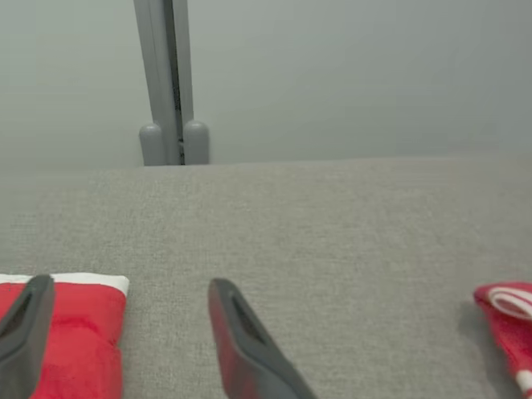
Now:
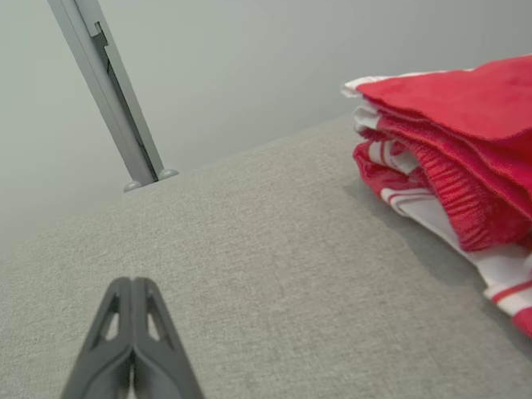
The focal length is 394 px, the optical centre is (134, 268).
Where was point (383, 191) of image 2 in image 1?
[523, 373]
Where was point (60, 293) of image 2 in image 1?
hidden
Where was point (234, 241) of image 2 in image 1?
[304, 347]
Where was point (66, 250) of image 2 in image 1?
[75, 257]
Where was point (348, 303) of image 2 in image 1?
out of view
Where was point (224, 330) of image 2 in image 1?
out of view
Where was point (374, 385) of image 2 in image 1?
out of view
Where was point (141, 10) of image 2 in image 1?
out of view
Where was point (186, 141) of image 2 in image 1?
[229, 96]
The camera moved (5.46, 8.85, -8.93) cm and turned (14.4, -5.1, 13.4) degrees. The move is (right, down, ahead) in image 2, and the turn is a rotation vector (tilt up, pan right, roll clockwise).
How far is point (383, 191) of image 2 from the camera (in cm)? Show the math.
Match in image 1: (523, 373)
Lens distortion: too large to triangulate
Estimated depth ≈ 23.1 cm
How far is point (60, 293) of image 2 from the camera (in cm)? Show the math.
Match in image 1: hidden, so can't triangulate
Estimated depth ≈ 32.0 cm
